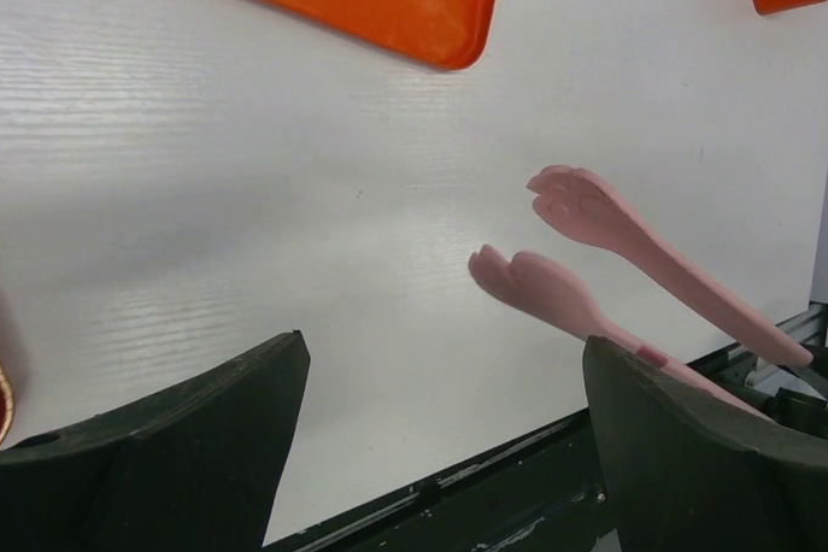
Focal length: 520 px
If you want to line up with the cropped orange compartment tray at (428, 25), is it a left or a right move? Left
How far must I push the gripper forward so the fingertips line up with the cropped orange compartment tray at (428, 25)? 21.7cm
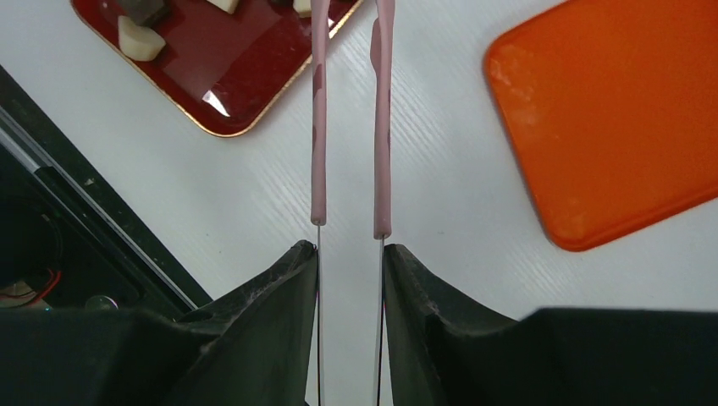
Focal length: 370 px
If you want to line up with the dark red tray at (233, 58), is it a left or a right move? Left
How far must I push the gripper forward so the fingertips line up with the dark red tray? 18.4cm
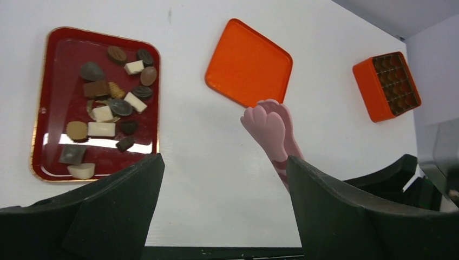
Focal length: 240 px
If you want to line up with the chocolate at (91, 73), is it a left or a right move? Left
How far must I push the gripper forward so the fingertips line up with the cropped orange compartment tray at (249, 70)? 35.5cm
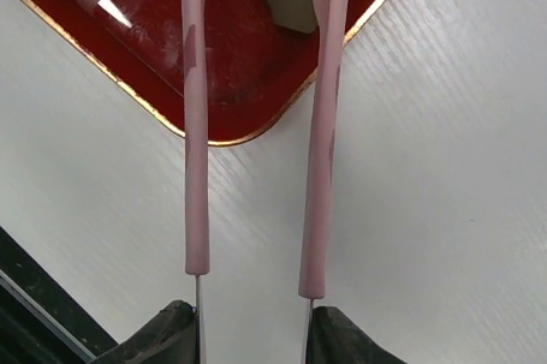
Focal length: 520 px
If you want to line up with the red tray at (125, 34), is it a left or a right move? Left
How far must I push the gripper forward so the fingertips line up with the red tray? 10.8cm
